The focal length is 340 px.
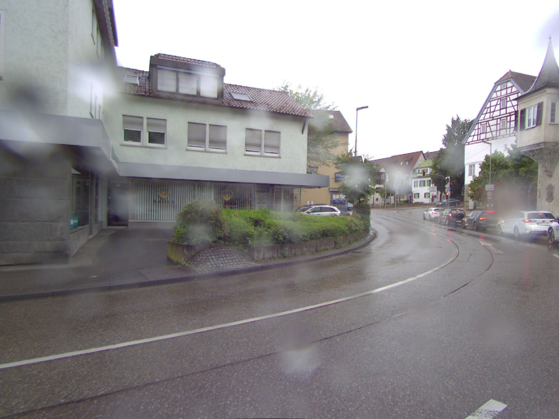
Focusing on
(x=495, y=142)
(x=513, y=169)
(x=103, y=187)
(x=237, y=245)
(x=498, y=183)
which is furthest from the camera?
(x=495, y=142)

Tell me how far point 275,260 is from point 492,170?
1666 inches

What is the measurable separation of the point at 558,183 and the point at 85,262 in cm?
2785

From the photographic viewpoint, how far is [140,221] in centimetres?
1783

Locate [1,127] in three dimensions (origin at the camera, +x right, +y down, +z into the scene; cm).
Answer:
(-630, -178, 771)

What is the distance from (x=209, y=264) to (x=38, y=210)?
4.45 metres

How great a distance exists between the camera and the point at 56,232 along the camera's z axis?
8645 millimetres

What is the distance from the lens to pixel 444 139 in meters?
76.5

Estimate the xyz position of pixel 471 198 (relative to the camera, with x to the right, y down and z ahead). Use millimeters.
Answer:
(29630, -1560, 53831)

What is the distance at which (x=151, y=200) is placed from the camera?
18089mm

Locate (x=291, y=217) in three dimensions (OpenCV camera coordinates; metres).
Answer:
(0.49, 0.33, 14.41)

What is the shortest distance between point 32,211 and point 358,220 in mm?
13804

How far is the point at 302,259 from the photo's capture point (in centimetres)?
1116

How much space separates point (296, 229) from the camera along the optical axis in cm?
1196

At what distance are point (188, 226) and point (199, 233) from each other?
0.36 m

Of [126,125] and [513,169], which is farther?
[513,169]

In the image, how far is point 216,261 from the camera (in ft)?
30.1

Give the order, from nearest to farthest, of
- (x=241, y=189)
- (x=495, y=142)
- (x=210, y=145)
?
(x=210, y=145) → (x=241, y=189) → (x=495, y=142)

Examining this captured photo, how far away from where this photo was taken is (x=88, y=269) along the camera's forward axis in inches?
327

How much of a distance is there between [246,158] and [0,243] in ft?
43.1

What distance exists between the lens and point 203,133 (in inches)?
751

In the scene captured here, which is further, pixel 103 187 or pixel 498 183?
pixel 498 183

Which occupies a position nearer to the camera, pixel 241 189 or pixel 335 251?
pixel 335 251
